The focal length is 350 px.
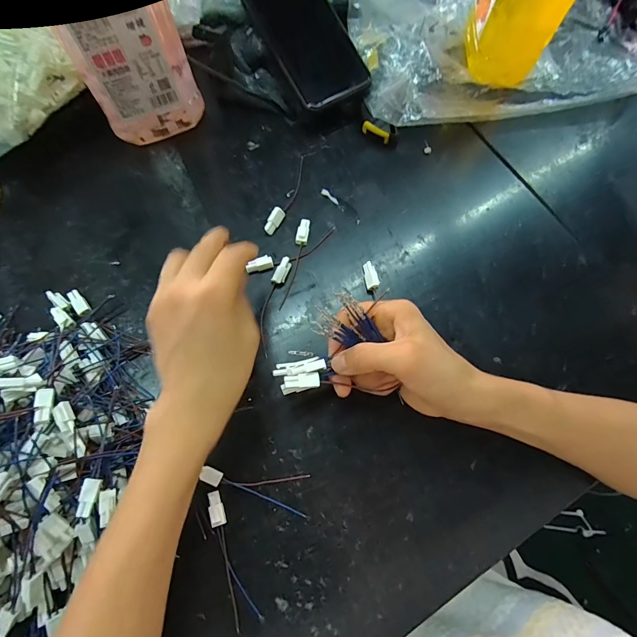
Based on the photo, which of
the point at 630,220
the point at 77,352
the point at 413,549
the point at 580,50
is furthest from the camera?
the point at 580,50

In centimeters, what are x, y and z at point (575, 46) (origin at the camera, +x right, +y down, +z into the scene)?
(29.1, -30.6, 43.4)

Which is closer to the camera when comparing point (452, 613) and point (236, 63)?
point (452, 613)

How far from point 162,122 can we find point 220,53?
0.096 metres

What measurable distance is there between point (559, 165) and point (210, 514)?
464 millimetres

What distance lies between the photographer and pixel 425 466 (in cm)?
28.2

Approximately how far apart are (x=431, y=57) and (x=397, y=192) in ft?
0.488

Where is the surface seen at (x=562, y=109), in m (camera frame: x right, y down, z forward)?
(0.262, -0.222, 0.406)

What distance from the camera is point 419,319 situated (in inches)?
9.98

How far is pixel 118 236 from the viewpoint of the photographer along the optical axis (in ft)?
1.145

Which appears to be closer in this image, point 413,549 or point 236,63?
point 413,549

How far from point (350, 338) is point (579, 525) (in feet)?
1.553

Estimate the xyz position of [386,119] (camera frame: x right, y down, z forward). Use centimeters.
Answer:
(6.9, -20.0, 37.9)

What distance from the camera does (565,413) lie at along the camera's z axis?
24.3 cm

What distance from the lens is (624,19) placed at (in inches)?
17.20

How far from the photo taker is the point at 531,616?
0.800 ft

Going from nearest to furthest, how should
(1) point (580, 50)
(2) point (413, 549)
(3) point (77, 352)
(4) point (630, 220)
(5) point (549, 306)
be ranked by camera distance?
(2) point (413, 549) → (3) point (77, 352) → (5) point (549, 306) → (4) point (630, 220) → (1) point (580, 50)

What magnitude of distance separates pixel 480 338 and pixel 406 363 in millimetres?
129

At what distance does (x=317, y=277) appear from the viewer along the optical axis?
13.20 inches

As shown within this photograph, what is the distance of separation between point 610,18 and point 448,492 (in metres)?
0.563

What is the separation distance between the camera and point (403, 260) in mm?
344

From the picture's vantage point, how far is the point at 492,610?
26.0cm

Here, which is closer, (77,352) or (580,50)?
(77,352)
